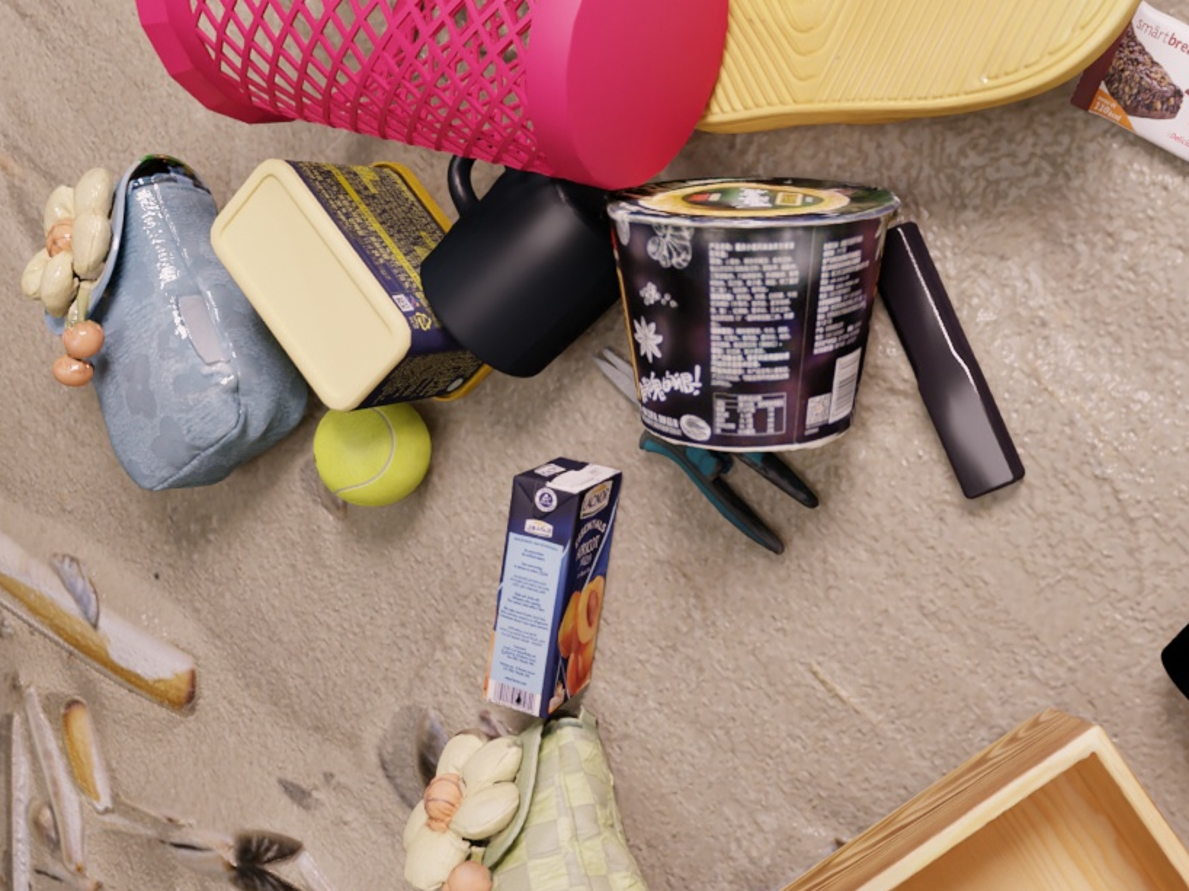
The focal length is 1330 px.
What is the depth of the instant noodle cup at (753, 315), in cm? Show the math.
Opposite edges: (607, 206), (899, 206)
Actual size ≈ 13.7 cm
Size in the image = 899 − 607 = 292 px
Distance = focal length × actual size / size in the image = 1330 × 13.7 / 292 = 62.4 cm
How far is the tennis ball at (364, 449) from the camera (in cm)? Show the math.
Opposite edges: (313, 455), (431, 455)
Actual size ≈ 6.8 cm
Size in the image = 431 − 313 = 118 px
Distance = focal length × actual size / size in the image = 1330 × 6.8 / 118 = 76.6 cm
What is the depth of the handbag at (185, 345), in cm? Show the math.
Opposite edges: (123, 171), (263, 451)
Actual size ≈ 18.4 cm
Size in the image = √((263 − 123)² + (451 − 171)²) = 313 px
Distance = focal length × actual size / size in the image = 1330 × 18.4 / 313 = 78.2 cm
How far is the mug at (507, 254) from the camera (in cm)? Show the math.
Opposite edges: (518, 170), (518, 377)
Actual size ≈ 10.8 cm
Size in the image = 377 − 170 = 207 px
Distance = focal length × actual size / size in the image = 1330 × 10.8 / 207 = 69.4 cm
